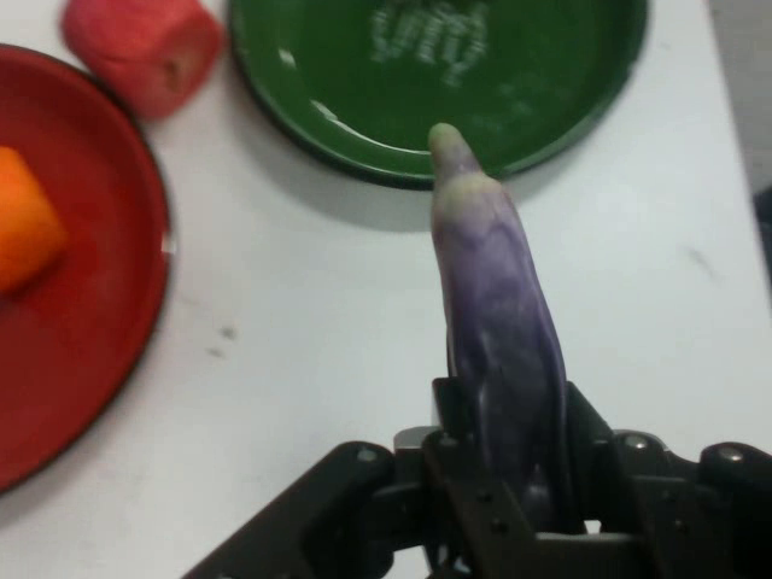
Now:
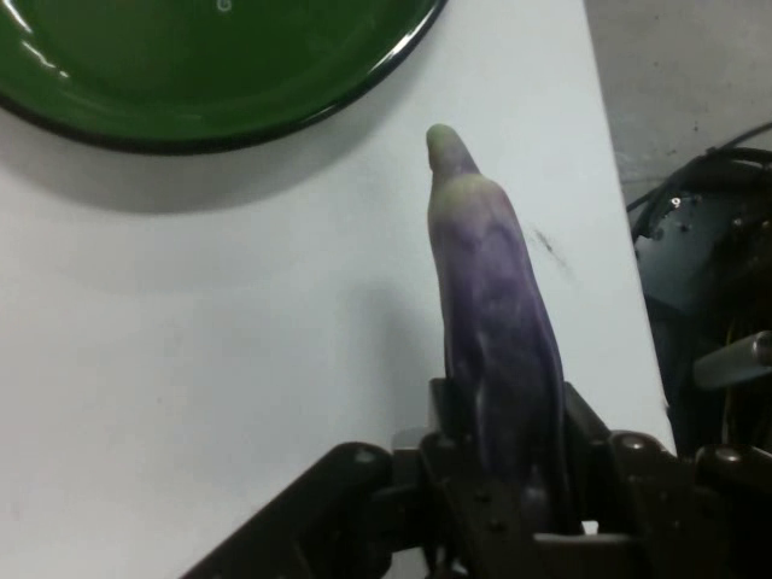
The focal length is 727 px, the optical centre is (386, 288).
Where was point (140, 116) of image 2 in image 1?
[405, 159]
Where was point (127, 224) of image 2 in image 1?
[387, 236]
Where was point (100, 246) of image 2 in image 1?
[370, 252]
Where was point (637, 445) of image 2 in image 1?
on the gripper
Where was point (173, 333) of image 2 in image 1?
[425, 314]
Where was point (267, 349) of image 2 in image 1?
hidden
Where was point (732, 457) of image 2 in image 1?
on the gripper
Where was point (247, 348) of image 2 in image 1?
hidden
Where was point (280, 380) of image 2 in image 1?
hidden
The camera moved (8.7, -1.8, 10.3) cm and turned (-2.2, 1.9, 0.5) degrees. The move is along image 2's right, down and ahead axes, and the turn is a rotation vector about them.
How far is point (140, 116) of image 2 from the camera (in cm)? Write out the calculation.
Same point in image 1: (405, 159)
Lens distortion: small
Without the rotation = (405, 159) rotated by (2.2, -1.9, -0.5) degrees = (380, 130)
Shift in x = 380 - 140 = 240 px
Pixels from centre = 380 - 386 = -6 px
Depth = (focal length * move right - pixels from centre * move ahead) / shift = (727 * 8.7 - (-6) * 10.3) / 240 = (6324.9 - (-61.8)) / 240 = 6386.7 / 240 = 26.6 cm
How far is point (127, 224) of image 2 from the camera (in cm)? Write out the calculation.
Same point in image 1: (387, 236)
Lens distortion: small
Without the rotation = (387, 236) rotated by (2.2, -1.9, -0.5) degrees = (362, 208)
Shift in x = 362 - 127 = 235 px
Pixels from centre = 362 - 386 = -24 px
Depth = (focal length * move right - pixels from centre * move ahead) / shift = (727 * 8.7 - (-24) * 10.3) / 235 = (6324.9 - (-247.2)) / 235 = 6572.1 / 235 = 28.0 cm
